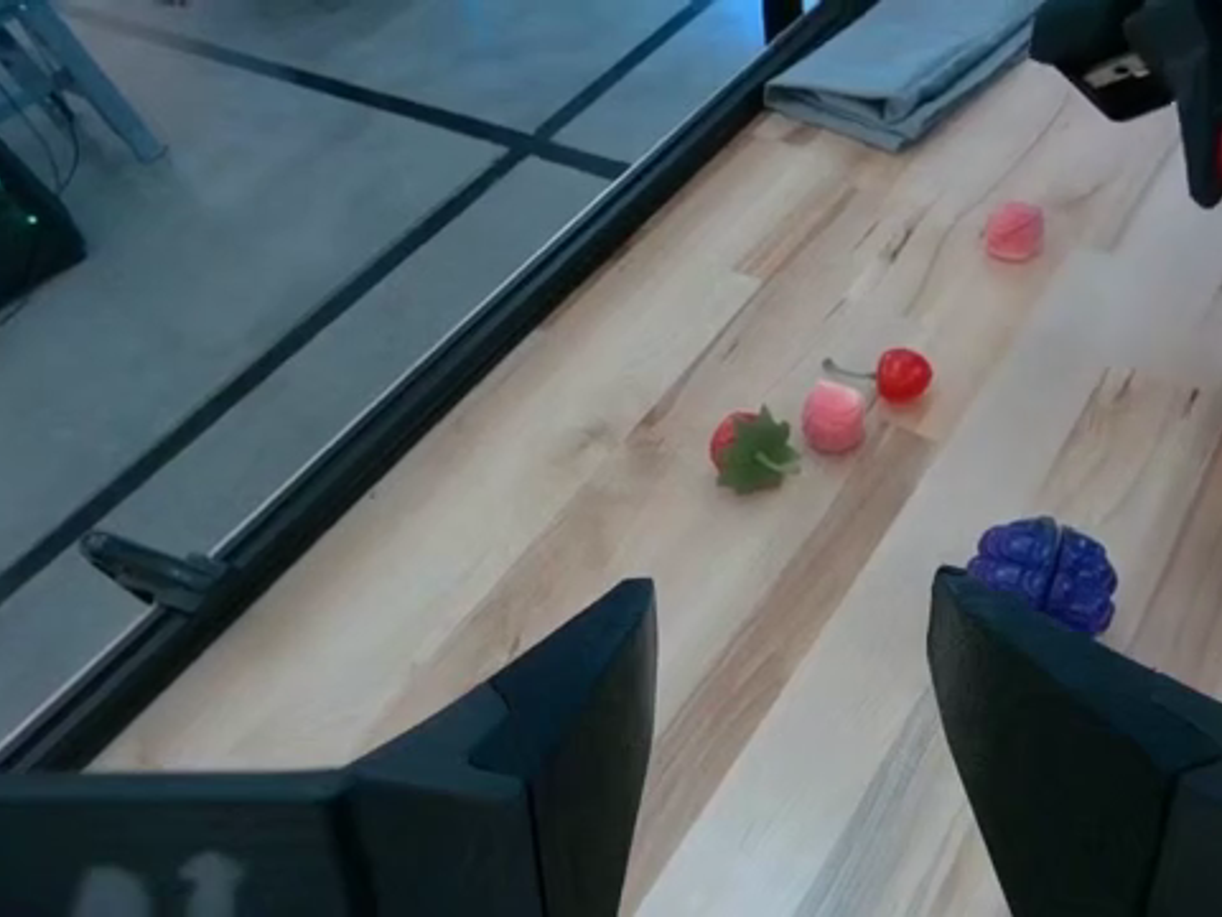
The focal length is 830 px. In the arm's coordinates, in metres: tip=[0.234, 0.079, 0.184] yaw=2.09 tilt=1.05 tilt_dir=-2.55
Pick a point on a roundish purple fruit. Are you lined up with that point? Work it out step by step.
Roundish purple fruit: pixel (1039, 561)
Spot straight below the gripper: below the image
Gap right in the image ≈ 0.083 m
Gap up in the image ≈ 0.097 m
Image right, in the arm's axes = (cos(yaw), sin(yaw)) = (cos(2.09), sin(2.09)) = (-0.496, 0.868)
Image up, in the arm's axes = (-sin(yaw), cos(yaw)) = (-0.868, -0.496)
Move = gap right × image right + gap up × image up = 0.083 × (-0.496, 0.868) + 0.097 × (-0.868, -0.496) = (-0.125, 0.024) m
Goal = tip + move = (0.234, 0.079) + (-0.125, 0.024) = (0.109, 0.103) m
Distance to move = √((-0.125)² + 0.024²) = 0.127 m
Lined up (within 0.02 m)? 0.127 ≥ 0.02, so no
